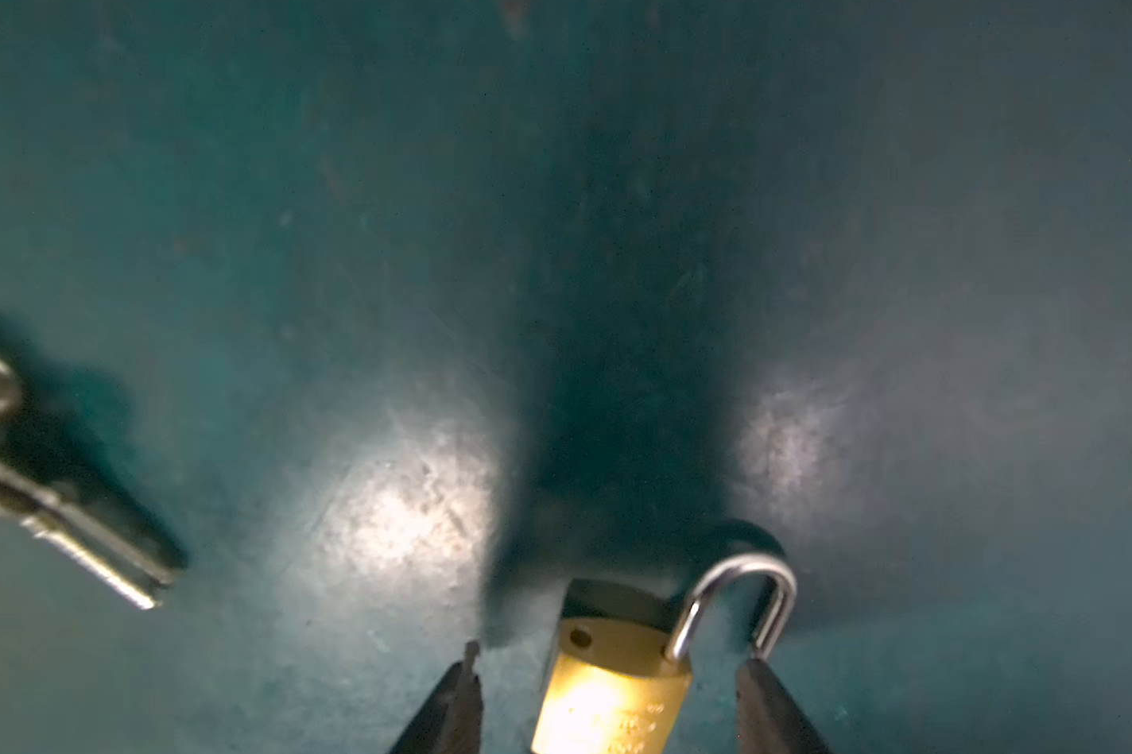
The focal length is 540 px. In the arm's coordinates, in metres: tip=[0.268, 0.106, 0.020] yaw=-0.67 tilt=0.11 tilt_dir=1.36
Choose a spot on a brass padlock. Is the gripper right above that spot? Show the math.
Brass padlock: pixel (620, 666)
Going straight down, the gripper lands at: (603, 692)
Gap right in the image ~ 0.003 m
Gap up in the image ~ 0.005 m
Image right, in the arm's axes = (cos(yaw), sin(yaw)) = (cos(-0.67), sin(-0.67)) = (0.784, -0.621)
Image up, in the arm's axes = (-sin(yaw), cos(yaw)) = (0.621, 0.784)
Move = gap right * image right + gap up * image up = 0.003 * (0.784, -0.621) + 0.005 * (0.621, 0.784) = (0.005, 0.002) m
New position = tip + move = (0.268, 0.106) + (0.005, 0.002) = (0.273, 0.108) m
Length of the move = sqrt(0.005**2 + 0.002**2) = 0.005 m
Lined up (within 0.02 m)? 0.005 < 0.02, so yes
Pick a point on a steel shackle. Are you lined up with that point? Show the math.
Steel shackle: pixel (753, 563)
Going straight down, the gripper lands at: (603, 692)
Gap right in the image ~ 0.026 m
Gap up in the image ~ 0.020 m
Image right, in the arm's axes = (cos(yaw), sin(yaw)) = (cos(-0.67), sin(-0.67)) = (0.784, -0.621)
Image up, in the arm's axes = (-sin(yaw), cos(yaw)) = (0.621, 0.784)
Move = gap right * image right + gap up * image up = 0.026 * (0.784, -0.621) + 0.020 * (0.621, 0.784) = (0.033, 0.000) m
New position = tip + move = (0.268, 0.106) + (0.033, 0.000) = (0.301, 0.106) m
Length of the move = sqrt(0.033**2 + 0.000**2) = 0.033 m
Lined up (within 0.02 m)? 0.033 >= 0.02, so no
